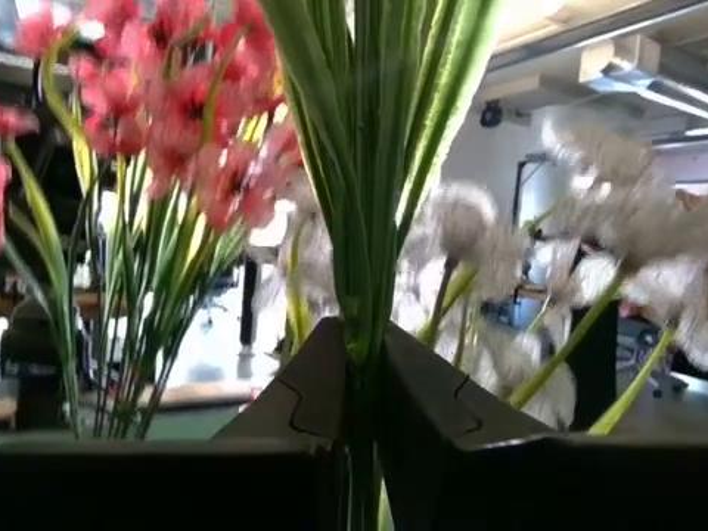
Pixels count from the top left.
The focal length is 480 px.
[INFO] greater camera distance (the point at column 396, row 31, the point at column 575, row 98): The point at column 575, row 98
[INFO] greater camera distance (the point at column 342, row 146, the point at column 160, row 71): The point at column 160, row 71
[INFO] greater camera distance (the point at column 400, row 157, the point at column 258, row 140): The point at column 258, row 140
[INFO] lens-to-point at column 462, row 28 distance: 0.09 metres
[INFO] Distance (the point at column 400, row 157, the point at column 160, row 71): 0.15 metres
[INFO] 3D dist the point at column 342, row 146 to the point at column 462, row 28: 0.03 metres
[INFO] Distance (the point at column 258, row 140, the point at column 575, row 98): 4.67 metres
